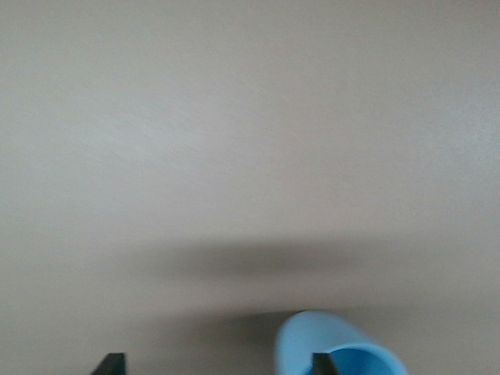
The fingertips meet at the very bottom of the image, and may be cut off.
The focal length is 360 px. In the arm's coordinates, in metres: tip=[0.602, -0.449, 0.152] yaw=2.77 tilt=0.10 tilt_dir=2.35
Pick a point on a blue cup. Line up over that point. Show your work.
Blue cup: pixel (370, 370)
Where the gripper would land: (214, 274)
Error right in the image ≈ 0.111 m
Error up in the image ≈ -0.057 m
Image right, in the arm's axes = (cos(yaw), sin(yaw)) = (cos(2.77), sin(2.77)) = (-0.932, 0.363)
Image up, in the arm's axes = (-sin(yaw), cos(yaw)) = (-0.363, -0.932)
Move = error right · image right + error up · image up = 0.111 · (-0.932, 0.363) + (-0.057) · (-0.363, -0.932) = (-0.083, 0.093) m
New position = tip + move = (0.602, -0.449) + (-0.083, 0.093) = (0.519, -0.356) m
Distance to move = √((-0.083)² + 0.093²) = 0.125 m
Already lined up (within 0.02 m)? 0.125 ≥ 0.02, so no
